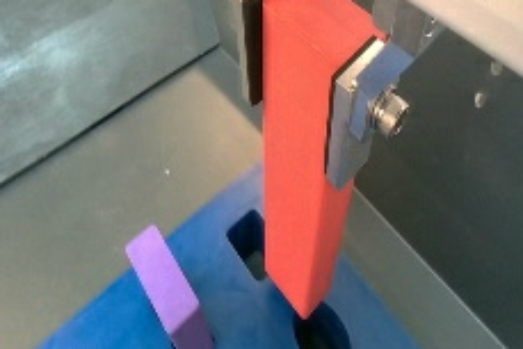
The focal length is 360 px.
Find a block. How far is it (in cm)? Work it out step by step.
Position in the image: (170, 293)
Opposite edges: (153, 306), (191, 287)
Size in the image = √((191 - 153)² + (306 - 287)²) = 42 px
Physical size ≈ 2.2 cm
Distance = focal length × physical size / size in the image = 360 × 2.2 / 42 = 18.9 cm
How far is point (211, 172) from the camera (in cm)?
36.6
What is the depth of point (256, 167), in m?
0.306
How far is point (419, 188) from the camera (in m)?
0.306
